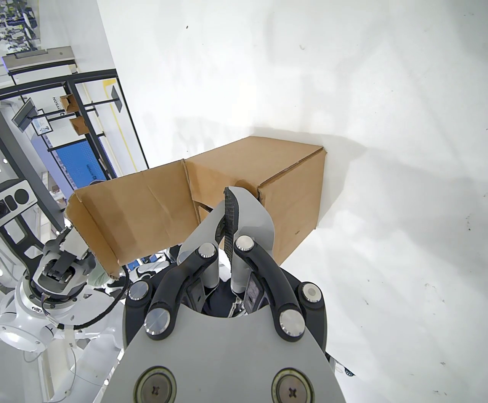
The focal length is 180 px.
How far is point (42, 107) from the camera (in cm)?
311.3
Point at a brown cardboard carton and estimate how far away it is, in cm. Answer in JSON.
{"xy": [129, 217], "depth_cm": 15.9}
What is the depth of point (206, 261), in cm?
8.0
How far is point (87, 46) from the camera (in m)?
2.382
